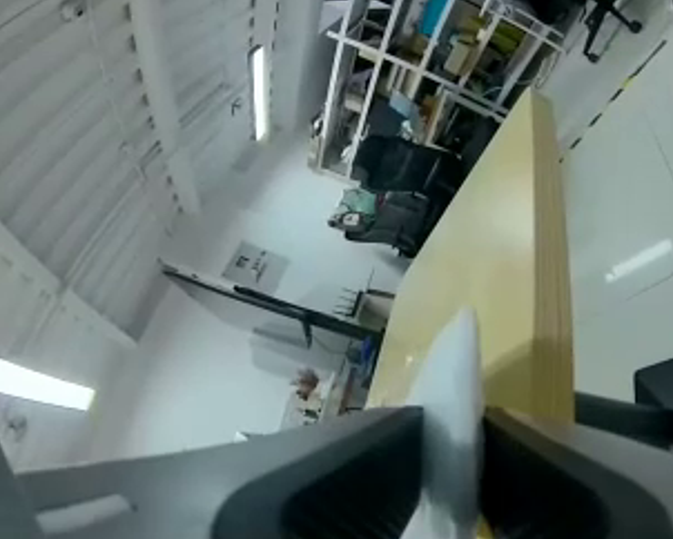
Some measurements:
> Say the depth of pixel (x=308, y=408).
92.5 inches
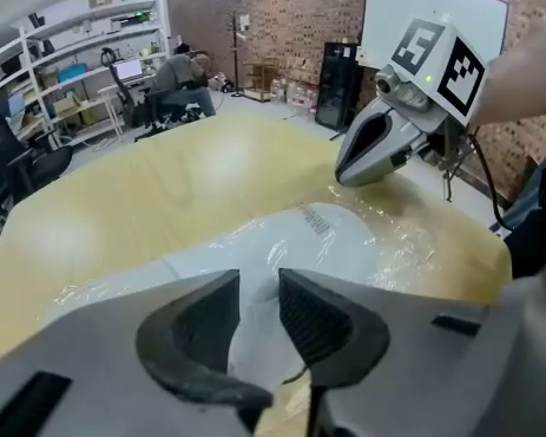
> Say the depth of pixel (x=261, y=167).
9.4 inches
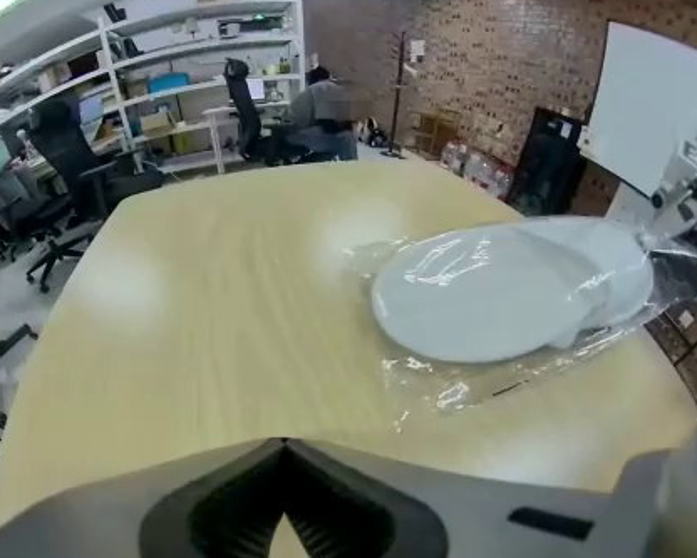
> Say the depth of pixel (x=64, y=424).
2.8 inches
